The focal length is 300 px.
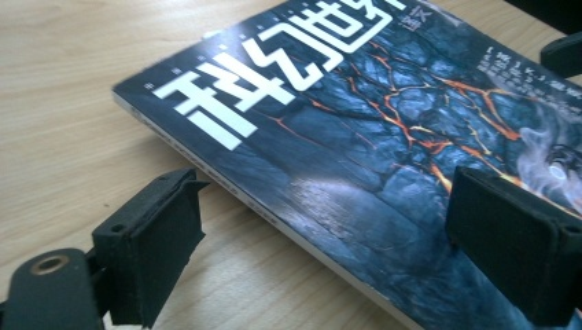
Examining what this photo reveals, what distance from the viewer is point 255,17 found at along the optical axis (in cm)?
15.5

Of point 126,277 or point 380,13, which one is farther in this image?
point 380,13

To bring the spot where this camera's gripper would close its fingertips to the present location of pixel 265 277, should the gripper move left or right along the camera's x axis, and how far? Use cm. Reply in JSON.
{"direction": "left", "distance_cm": 2.0}

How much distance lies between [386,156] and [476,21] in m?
0.27

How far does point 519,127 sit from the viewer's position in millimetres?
141

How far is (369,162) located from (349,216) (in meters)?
0.03

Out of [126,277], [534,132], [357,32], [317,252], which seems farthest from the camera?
[357,32]

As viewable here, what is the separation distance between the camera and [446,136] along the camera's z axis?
126 mm

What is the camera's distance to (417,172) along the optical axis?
0.11 m

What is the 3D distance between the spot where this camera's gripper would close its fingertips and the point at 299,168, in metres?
0.01

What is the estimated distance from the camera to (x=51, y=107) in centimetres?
13.7

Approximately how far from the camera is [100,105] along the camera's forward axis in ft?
0.47

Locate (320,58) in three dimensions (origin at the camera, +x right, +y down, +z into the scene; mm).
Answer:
(14, -51, 143)

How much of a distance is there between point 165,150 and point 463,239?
0.397 feet

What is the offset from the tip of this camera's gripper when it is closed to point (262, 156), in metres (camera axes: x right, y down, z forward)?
(-0.020, -0.010, -0.010)

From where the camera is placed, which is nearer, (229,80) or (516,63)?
(229,80)

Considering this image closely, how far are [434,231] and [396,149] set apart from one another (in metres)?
0.03

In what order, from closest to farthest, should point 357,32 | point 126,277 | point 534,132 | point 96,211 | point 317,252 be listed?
point 126,277 → point 317,252 → point 96,211 → point 534,132 → point 357,32

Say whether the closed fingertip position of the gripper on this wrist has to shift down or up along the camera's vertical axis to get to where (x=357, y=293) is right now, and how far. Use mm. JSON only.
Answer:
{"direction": "down", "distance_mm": 43}

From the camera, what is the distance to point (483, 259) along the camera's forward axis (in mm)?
73

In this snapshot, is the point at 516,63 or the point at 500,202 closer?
the point at 500,202

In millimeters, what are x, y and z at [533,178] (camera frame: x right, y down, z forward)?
(100, 6, 121)

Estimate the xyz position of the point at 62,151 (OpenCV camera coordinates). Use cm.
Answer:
(-9.7, -0.5, 12.5)

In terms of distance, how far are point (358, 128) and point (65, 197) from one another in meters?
0.12

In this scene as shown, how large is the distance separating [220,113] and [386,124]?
0.221ft

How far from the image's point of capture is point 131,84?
113 mm

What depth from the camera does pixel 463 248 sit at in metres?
0.09
